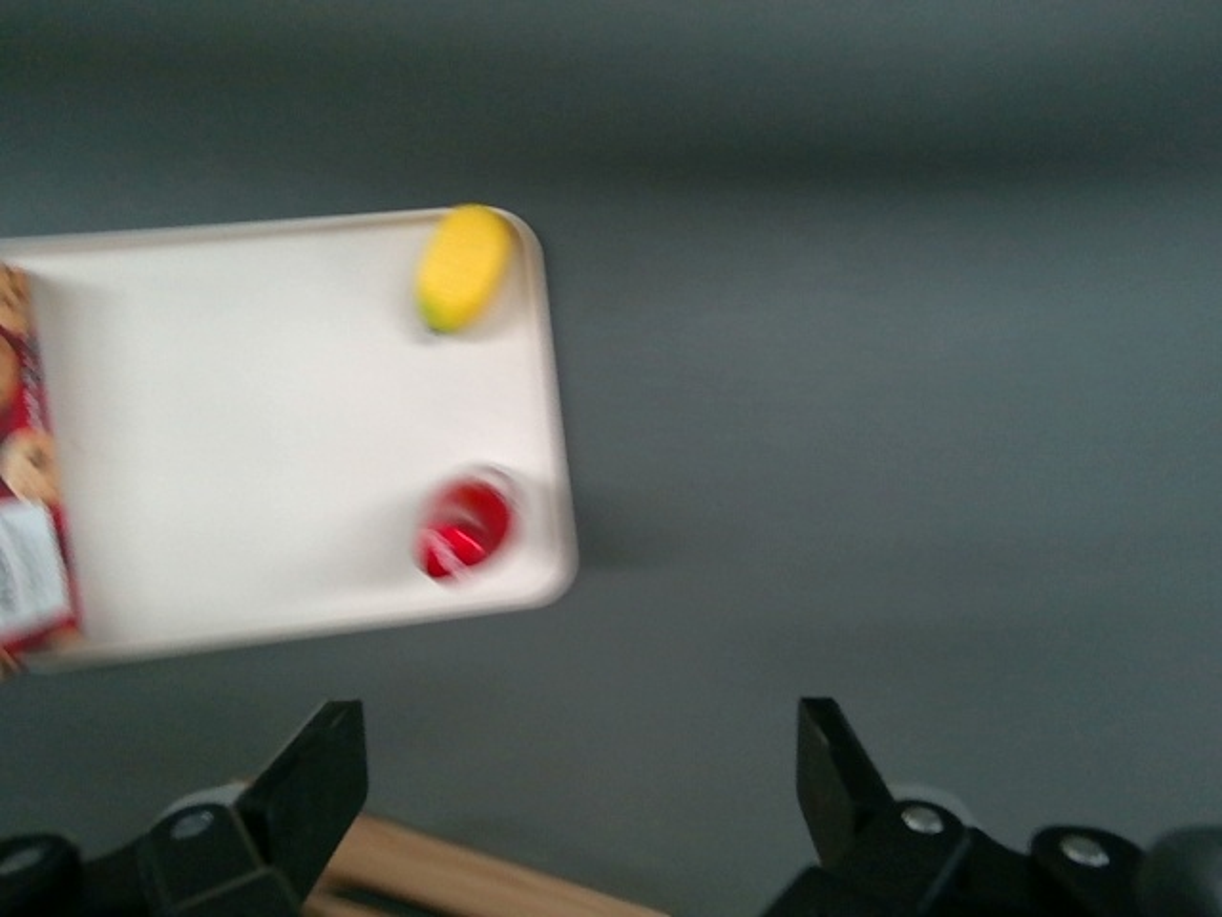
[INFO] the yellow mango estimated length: 8cm
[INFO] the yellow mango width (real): 5cm
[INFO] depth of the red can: 42cm
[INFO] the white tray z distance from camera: 48cm
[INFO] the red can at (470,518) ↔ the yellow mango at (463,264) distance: 15cm
